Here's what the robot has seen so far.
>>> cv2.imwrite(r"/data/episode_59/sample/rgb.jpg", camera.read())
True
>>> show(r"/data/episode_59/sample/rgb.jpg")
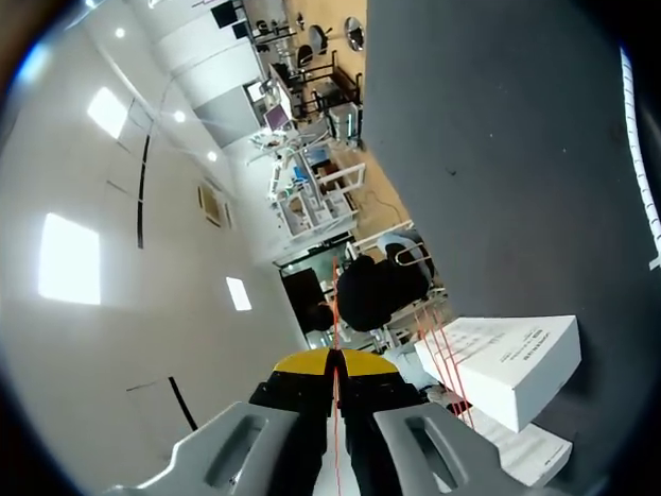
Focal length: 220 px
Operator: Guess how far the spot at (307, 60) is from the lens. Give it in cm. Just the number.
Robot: 134
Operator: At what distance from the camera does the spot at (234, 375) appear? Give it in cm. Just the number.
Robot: 237
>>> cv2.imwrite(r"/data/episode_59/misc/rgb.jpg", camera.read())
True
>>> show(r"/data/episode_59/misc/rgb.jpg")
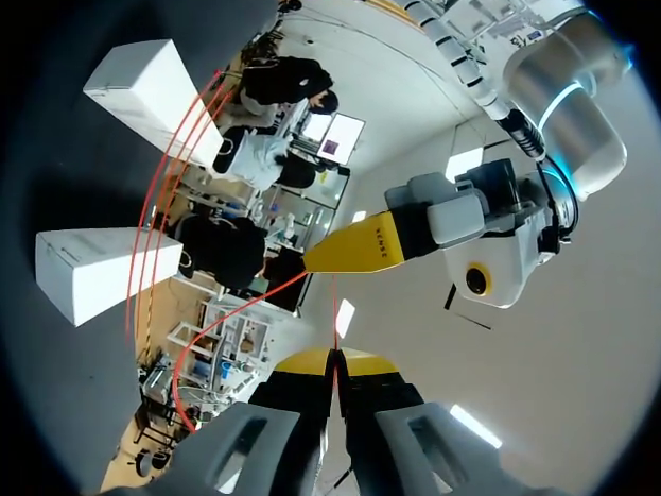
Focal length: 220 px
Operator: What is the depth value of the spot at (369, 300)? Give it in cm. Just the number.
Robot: 328
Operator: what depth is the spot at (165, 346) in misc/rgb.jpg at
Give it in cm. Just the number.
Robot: 213
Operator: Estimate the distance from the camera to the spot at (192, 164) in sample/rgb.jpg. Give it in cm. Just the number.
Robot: 332
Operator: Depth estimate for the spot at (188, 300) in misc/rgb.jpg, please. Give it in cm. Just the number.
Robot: 294
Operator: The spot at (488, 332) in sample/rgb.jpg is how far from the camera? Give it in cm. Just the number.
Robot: 23
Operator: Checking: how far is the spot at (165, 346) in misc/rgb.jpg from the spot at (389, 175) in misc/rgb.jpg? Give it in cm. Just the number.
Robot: 486
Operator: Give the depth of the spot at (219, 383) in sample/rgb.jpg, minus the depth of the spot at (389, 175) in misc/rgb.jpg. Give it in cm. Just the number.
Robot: -230
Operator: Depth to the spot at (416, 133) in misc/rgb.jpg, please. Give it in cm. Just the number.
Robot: 313
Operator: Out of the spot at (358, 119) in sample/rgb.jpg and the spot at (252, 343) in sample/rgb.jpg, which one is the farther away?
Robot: spot at (252, 343) in sample/rgb.jpg
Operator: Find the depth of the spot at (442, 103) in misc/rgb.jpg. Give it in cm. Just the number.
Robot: 219
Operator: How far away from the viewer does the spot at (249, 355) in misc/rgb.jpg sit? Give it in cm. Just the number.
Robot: 430
